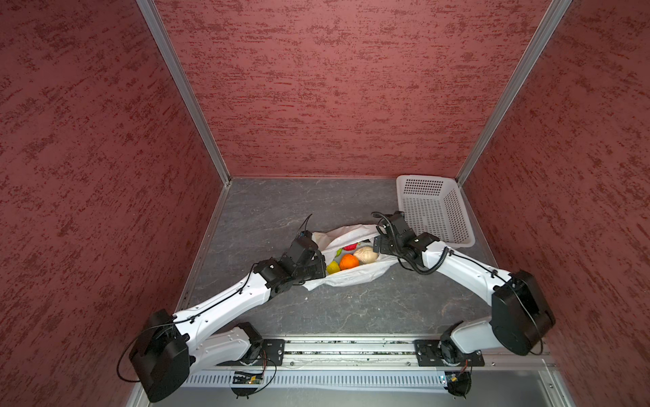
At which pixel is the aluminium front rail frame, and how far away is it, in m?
(387, 364), 0.746 m
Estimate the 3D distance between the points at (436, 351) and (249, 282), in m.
0.614
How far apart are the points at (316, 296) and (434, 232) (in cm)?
55.3
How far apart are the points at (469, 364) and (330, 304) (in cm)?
45.3
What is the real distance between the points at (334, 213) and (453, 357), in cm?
66.0
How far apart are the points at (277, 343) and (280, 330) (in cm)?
3.8
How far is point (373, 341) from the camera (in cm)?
78.7
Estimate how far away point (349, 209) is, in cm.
112.5
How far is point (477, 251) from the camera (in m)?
0.999
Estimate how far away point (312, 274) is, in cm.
70.5
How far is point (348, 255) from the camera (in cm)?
90.4
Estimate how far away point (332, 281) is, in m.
0.810
